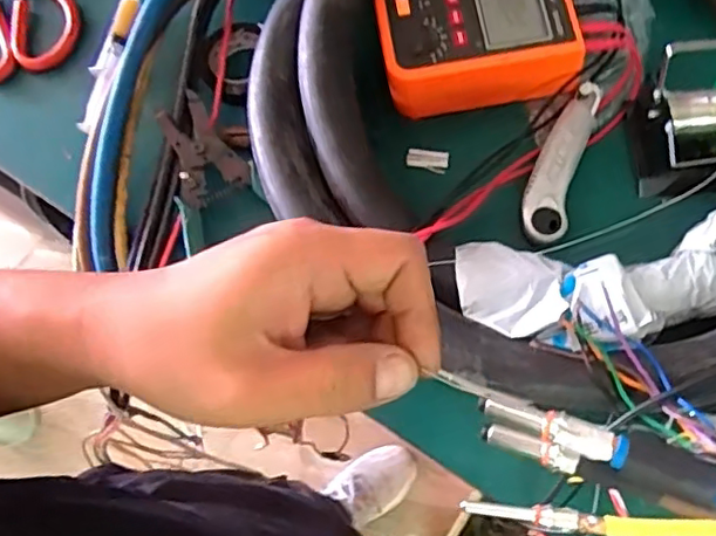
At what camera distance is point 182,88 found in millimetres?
604

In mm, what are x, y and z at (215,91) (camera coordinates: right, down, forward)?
(-117, -149, 611)

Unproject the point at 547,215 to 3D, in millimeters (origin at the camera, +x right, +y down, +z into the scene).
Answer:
(151, -41, 532)

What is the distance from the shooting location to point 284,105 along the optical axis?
1.728 ft

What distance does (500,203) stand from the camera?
0.537 meters

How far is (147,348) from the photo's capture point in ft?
0.809

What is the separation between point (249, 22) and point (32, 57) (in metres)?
0.194

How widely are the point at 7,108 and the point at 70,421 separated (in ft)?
0.970

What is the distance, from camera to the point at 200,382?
0.232 m

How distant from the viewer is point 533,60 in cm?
53.5

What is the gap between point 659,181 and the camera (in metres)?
0.535

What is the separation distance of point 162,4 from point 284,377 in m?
0.504

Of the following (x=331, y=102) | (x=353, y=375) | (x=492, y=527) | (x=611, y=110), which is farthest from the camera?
(x=492, y=527)

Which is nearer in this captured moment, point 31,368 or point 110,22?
point 31,368

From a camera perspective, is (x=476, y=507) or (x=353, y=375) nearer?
(x=353, y=375)

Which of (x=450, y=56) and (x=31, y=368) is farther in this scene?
(x=450, y=56)

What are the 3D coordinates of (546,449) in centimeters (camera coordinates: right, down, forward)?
(10.3, 9.9, 36.5)

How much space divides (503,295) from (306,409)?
25.7cm

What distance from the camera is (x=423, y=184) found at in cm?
58.6

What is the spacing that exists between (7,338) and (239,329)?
0.320ft

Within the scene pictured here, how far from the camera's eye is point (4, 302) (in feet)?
0.895

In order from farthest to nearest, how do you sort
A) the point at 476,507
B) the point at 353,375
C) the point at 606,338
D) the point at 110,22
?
the point at 110,22 > the point at 606,338 > the point at 476,507 > the point at 353,375
